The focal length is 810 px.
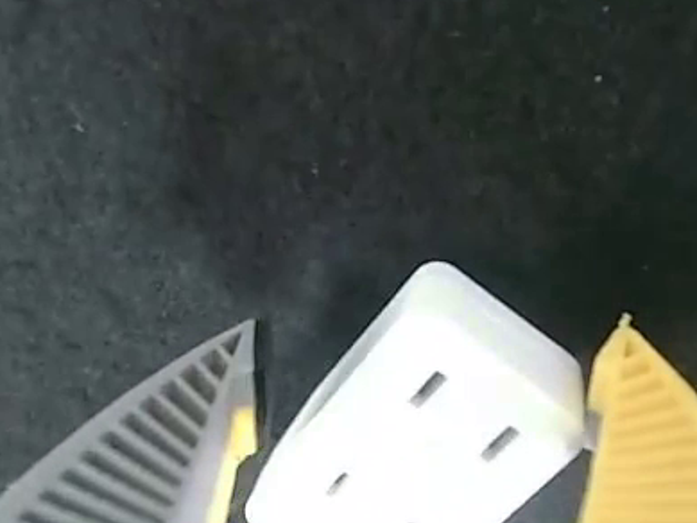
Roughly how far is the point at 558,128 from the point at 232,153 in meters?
0.049

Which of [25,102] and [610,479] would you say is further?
[25,102]

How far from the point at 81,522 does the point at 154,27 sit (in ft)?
0.237

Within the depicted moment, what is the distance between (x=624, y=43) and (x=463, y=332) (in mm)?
47

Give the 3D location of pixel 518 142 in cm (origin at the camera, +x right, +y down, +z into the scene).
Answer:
(2.5, -1.8, 12.1)

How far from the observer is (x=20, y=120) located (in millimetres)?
129

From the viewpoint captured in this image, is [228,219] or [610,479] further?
[228,219]

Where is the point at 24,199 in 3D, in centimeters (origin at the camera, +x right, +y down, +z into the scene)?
(-5.4, -1.0, 13.3)

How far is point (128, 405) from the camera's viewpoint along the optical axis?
0.346 ft

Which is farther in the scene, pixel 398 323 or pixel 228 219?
pixel 228 219

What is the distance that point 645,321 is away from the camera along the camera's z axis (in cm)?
12.7

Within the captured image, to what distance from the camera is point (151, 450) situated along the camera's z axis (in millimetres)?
99

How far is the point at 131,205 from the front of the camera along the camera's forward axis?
0.131 m

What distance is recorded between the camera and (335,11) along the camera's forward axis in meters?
0.118

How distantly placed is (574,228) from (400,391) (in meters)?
0.038

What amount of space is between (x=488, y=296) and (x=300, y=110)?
40 mm

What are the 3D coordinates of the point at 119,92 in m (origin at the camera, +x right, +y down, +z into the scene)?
(-0.036, -0.027, 0.126)

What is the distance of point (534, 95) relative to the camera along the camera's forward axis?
0.119m

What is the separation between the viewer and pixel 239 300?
0.134 m

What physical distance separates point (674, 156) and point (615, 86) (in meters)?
0.013

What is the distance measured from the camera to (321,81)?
0.122 metres
